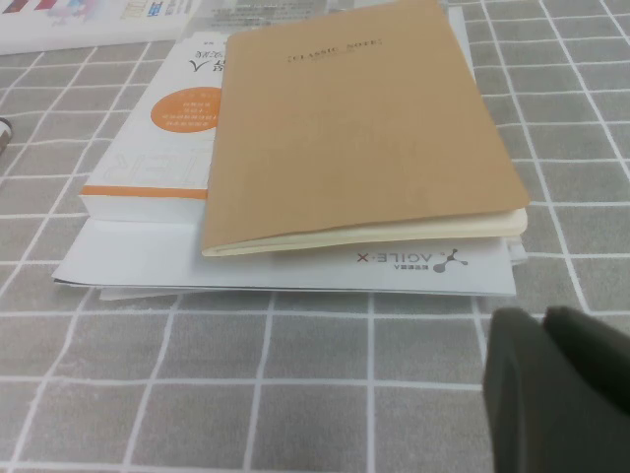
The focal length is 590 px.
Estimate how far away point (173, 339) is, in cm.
27.7
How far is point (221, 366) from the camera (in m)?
0.263
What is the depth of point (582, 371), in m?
0.079
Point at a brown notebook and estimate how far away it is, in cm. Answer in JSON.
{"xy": [354, 118], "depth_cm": 30.5}
